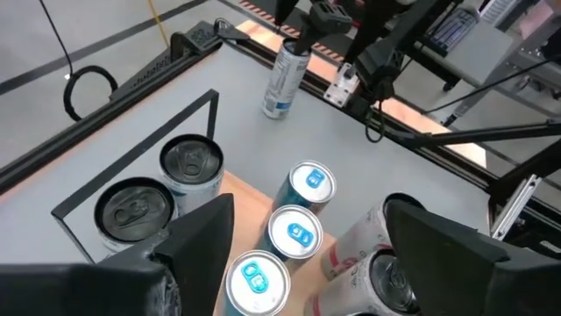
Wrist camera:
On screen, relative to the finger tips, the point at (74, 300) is lower.
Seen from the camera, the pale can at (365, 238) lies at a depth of 0.302 meters.
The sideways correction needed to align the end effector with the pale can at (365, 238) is 0.077 meters right.
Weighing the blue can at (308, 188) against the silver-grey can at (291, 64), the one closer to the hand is the blue can.
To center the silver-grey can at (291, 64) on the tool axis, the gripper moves 0.003 meters right and 0.044 meters up.
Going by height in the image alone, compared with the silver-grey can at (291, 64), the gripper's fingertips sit lower.
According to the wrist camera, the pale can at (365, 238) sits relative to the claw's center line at 0.125 meters down.
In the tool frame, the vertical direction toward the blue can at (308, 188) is down.
